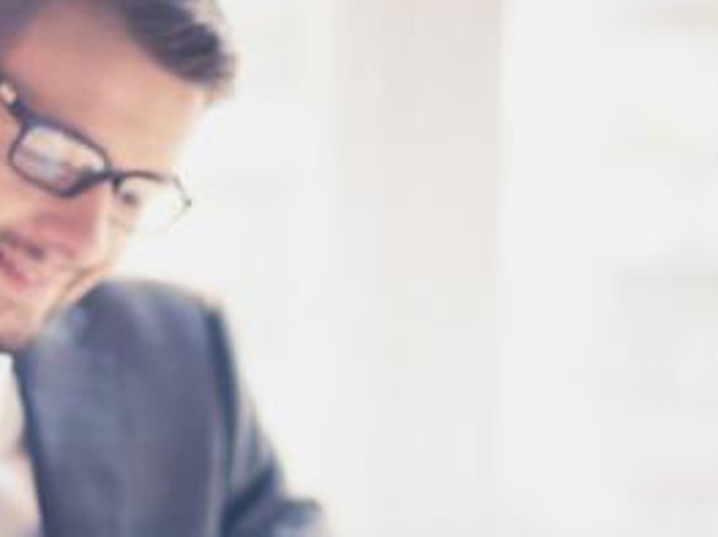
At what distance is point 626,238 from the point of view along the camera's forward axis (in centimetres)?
263

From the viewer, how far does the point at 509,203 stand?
2655 mm

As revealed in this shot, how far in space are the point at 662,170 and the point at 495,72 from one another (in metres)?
0.28

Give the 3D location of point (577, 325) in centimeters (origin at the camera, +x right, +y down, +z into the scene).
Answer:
(31, 8, 263)

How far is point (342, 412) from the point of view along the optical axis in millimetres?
2642

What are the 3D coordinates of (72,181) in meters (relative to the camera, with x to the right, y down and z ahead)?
(-0.29, -0.09, 1.79)

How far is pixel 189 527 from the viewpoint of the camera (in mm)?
1859

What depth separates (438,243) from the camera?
8.66 feet

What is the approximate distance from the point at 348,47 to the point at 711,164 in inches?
21.5

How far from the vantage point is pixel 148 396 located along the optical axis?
1.90 m

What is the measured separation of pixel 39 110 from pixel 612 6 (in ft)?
3.73

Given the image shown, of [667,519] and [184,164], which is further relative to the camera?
[667,519]

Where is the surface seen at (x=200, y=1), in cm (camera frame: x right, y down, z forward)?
(-16, -27, 186)

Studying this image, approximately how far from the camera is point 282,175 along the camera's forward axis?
8.81 feet

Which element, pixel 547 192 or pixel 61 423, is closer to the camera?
pixel 61 423

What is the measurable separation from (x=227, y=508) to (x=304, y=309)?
75 cm

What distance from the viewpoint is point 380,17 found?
8.74 feet

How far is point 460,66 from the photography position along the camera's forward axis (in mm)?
2655

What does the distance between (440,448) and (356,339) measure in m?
0.20

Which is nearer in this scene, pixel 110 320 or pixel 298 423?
pixel 110 320

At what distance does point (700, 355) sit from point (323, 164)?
610 mm
